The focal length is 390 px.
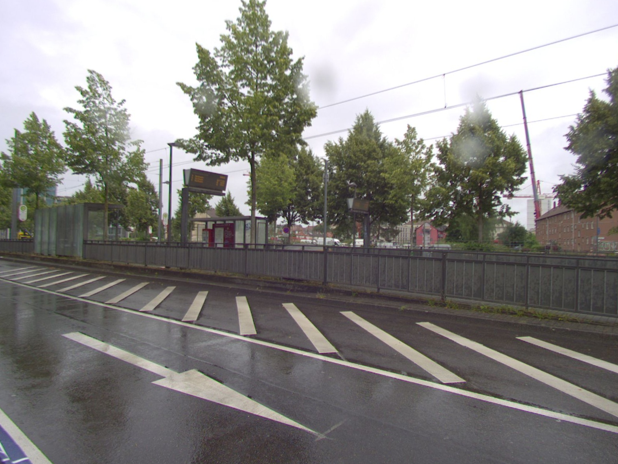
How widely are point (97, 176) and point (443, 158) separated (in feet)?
77.3

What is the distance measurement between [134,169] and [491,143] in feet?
76.6

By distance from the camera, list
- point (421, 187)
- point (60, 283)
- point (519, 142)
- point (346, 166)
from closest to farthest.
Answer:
point (60, 283) < point (421, 187) < point (519, 142) < point (346, 166)

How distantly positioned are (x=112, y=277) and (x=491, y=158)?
81.7 ft

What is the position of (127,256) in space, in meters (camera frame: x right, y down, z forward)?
(-7.30, 0.94, 15.55)

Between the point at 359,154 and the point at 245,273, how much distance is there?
24.0 meters

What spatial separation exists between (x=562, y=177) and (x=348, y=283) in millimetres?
24683

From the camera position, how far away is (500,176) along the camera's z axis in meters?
27.4

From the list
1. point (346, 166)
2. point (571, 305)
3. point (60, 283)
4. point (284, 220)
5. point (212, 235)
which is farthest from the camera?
point (284, 220)

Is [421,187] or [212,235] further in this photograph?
[212,235]

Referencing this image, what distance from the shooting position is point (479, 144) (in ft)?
92.4

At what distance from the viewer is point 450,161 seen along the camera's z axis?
28464 millimetres

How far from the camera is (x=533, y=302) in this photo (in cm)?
670

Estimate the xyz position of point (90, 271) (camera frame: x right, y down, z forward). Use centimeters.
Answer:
(-916, 160, 1622)

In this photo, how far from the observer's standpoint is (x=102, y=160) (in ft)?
56.7

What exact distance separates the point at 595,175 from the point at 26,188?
120 feet

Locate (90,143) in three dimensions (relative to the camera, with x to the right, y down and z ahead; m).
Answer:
(-9.53, -3.75, 16.87)

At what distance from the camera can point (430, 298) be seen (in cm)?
778

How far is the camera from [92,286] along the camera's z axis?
11921 millimetres

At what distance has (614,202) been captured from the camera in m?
24.3

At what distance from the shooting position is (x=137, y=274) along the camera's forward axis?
14545mm

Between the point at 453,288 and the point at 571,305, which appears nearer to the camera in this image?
the point at 571,305

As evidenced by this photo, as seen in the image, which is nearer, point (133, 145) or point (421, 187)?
point (133, 145)
